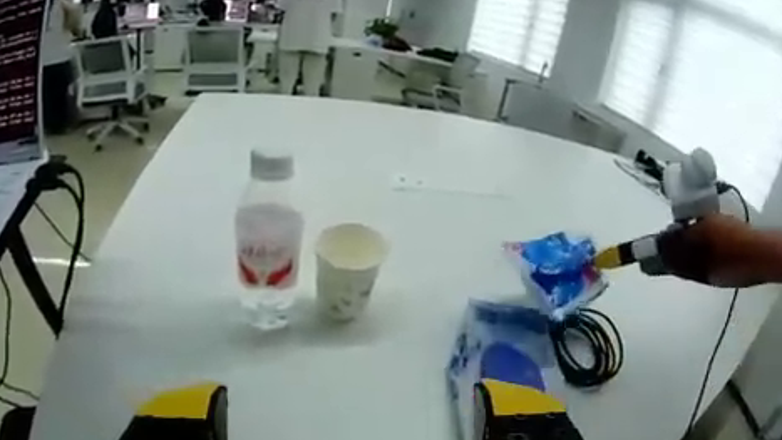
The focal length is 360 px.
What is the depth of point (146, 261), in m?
0.377
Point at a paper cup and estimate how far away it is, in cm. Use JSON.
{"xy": [350, 250], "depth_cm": 32.9}
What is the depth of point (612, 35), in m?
2.110
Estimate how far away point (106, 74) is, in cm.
189.5
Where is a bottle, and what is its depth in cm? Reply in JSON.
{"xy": [268, 226], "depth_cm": 26.6}
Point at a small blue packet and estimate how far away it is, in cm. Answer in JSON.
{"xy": [556, 263], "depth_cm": 36.1}
